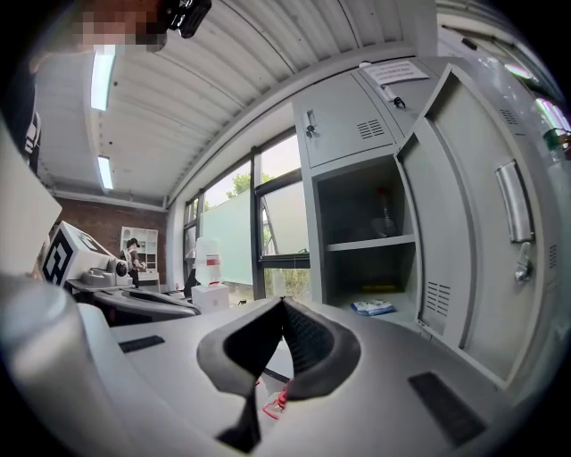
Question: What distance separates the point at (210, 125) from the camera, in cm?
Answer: Looks like 149.2 centimeters.

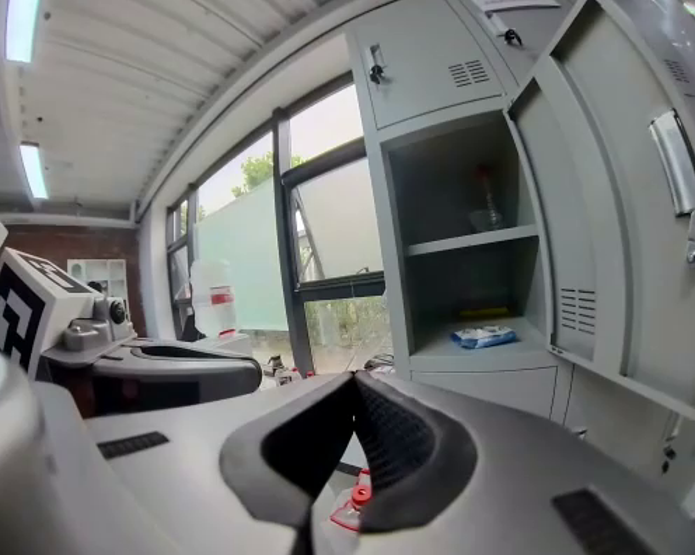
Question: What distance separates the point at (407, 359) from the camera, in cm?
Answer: Looks like 36.9 centimeters.

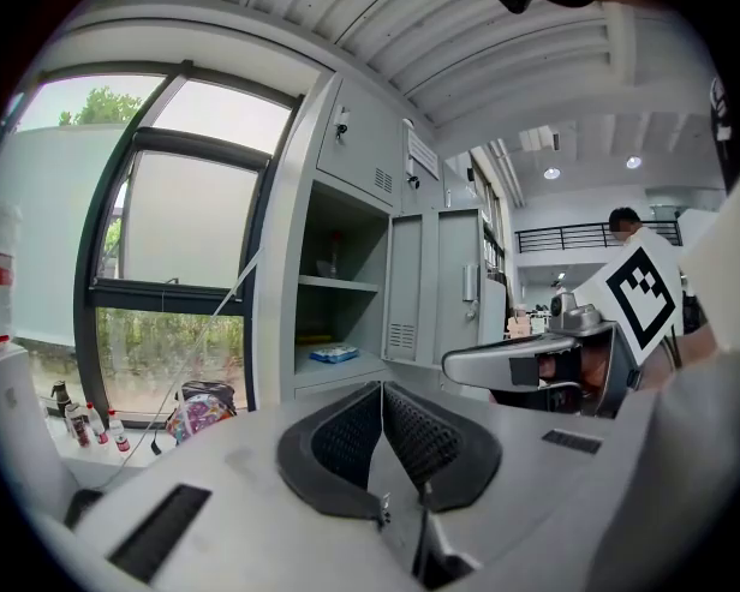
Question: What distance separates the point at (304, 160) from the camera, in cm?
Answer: Looks like 33.1 centimeters.

